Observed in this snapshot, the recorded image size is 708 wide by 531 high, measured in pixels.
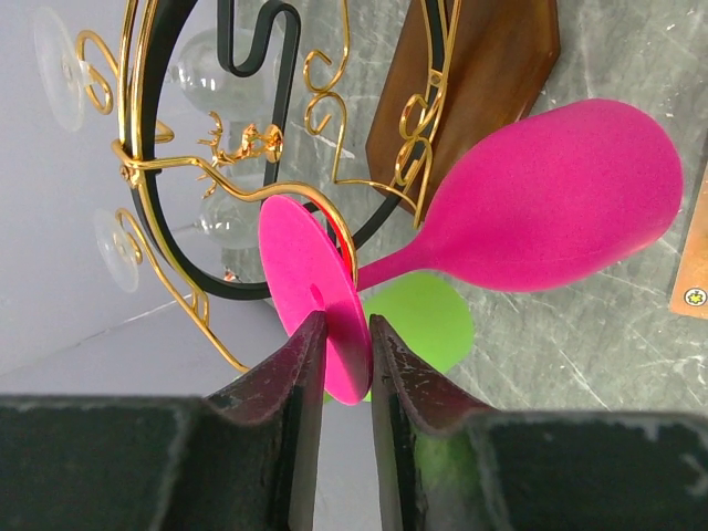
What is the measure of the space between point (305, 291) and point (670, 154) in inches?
6.29

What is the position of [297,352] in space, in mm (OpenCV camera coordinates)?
(-14, 20, 105)

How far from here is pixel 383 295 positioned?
1.076ft

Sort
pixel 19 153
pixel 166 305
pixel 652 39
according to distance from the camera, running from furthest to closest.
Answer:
pixel 166 305, pixel 19 153, pixel 652 39

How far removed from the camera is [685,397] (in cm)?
34.5

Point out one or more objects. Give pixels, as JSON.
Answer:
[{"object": "pink plastic wine glass", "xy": [553, 199]}]

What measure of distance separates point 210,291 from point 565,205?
8.48 inches

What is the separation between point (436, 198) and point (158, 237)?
146 mm

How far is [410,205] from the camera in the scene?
41.1cm

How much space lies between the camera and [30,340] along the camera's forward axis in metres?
0.53

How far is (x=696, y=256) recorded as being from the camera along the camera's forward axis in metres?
0.30

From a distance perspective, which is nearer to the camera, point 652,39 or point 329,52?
point 652,39

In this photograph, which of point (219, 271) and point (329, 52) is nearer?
point (329, 52)

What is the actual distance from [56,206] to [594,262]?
537 mm

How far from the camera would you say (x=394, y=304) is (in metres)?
0.31

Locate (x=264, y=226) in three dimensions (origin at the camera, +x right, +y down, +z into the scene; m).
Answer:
(-0.033, -0.016, 0.163)

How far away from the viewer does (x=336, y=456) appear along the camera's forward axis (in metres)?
0.53

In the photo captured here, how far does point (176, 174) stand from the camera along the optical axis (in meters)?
0.59
